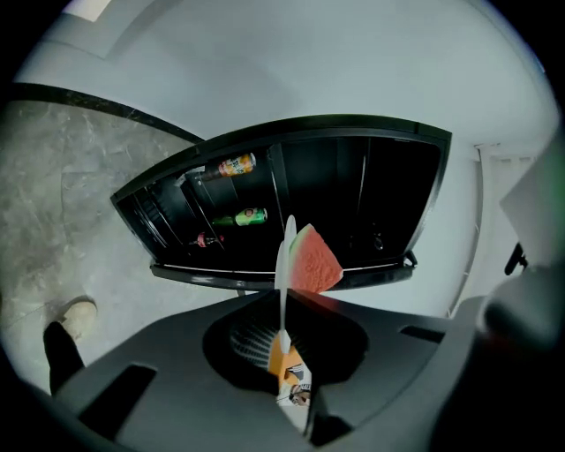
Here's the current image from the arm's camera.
- How far into the scene is point 178,216, counting from the camera?
1: 10 inches 2: 18 inches 3: 5 inches
- 2
- Estimate depth: point 167,269.
1: 61 inches 2: 32 inches 3: 17 inches
- 3
- distance from camera to point 180,310?
1: 36 inches 2: 23 inches
- 2
